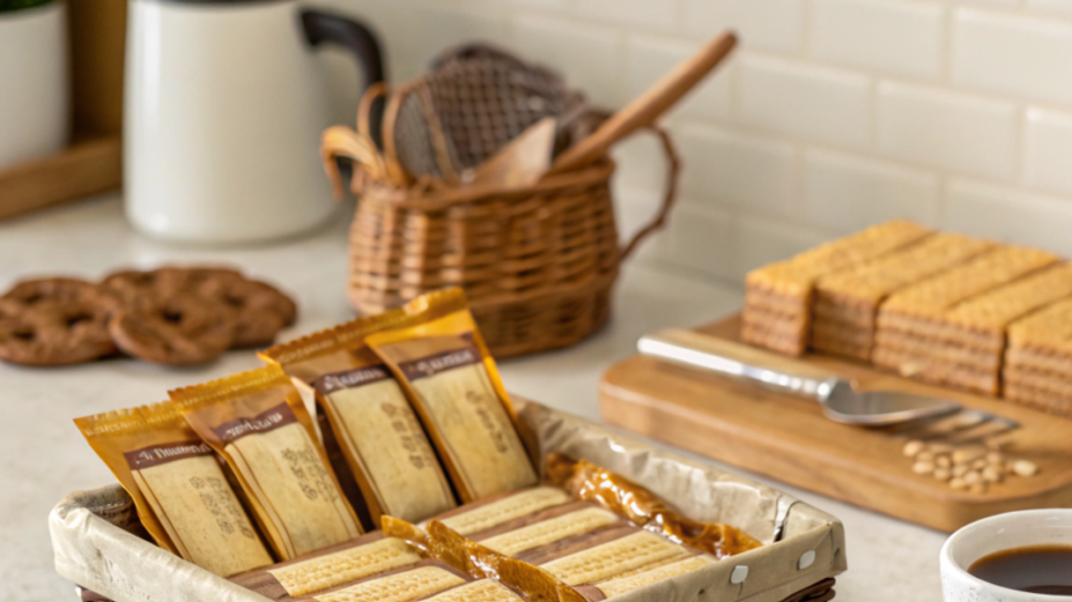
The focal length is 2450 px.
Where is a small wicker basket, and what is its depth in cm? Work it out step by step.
Location: (488, 238)
Opposite edges: (327, 168), (617, 267)
Size in the image = √((617 - 327)² + (267 - 168)²) = 306 px
True size ≈ 17.5 cm
Depth = focal length · true size / size in the image = 2450 · 17.5 / 306 = 140.1 cm
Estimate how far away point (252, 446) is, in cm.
103.6
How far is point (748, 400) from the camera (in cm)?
128.8
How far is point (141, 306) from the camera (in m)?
1.47
